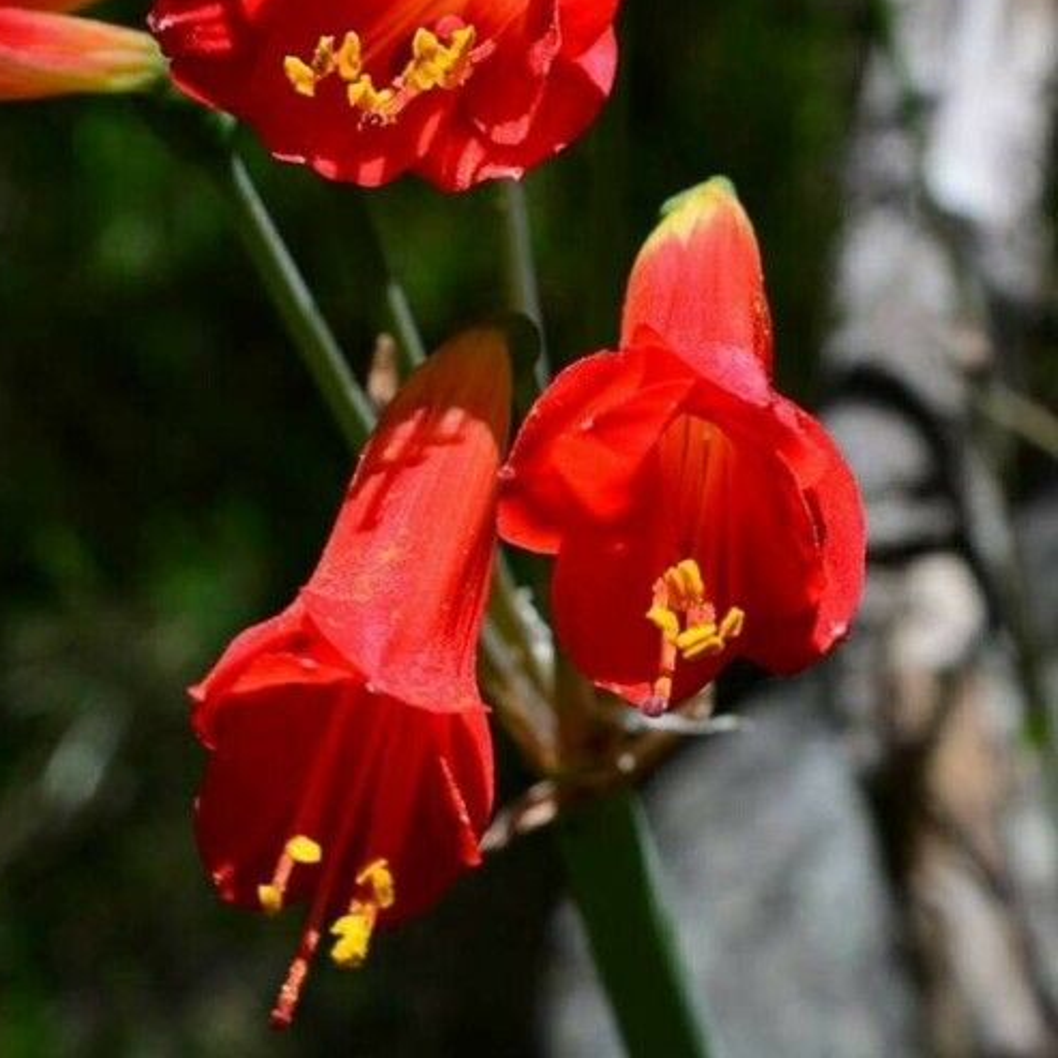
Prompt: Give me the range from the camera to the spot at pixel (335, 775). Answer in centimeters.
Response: 26.2 cm.

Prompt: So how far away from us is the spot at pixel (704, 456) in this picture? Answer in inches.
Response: 10.4 in.

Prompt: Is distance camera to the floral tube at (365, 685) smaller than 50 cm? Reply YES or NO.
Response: YES.

